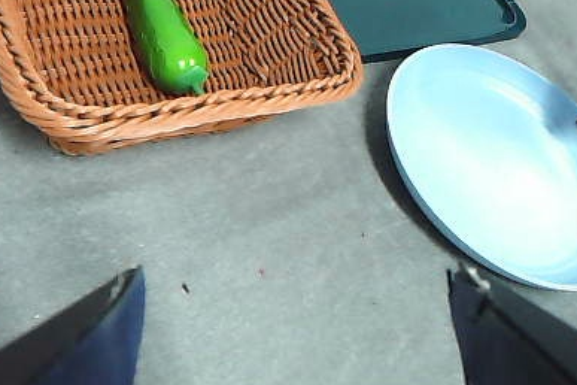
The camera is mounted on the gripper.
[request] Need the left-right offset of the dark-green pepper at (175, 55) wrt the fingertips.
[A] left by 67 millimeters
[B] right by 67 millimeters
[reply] [A]
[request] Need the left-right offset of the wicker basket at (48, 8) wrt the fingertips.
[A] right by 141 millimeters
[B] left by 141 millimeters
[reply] [B]
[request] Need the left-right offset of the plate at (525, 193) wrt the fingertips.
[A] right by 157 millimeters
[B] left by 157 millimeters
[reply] [A]
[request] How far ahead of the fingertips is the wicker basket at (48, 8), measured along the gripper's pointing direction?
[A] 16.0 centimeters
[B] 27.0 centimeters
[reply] [B]
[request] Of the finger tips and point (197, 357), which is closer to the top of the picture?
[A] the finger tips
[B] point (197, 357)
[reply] [A]
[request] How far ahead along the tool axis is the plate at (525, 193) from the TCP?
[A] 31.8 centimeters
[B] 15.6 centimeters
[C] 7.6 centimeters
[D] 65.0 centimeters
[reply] [A]
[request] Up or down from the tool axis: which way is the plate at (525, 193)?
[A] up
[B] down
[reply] [B]
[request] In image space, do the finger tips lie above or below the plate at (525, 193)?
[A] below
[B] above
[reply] [A]
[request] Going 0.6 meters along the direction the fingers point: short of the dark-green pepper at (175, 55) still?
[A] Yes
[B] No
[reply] [B]
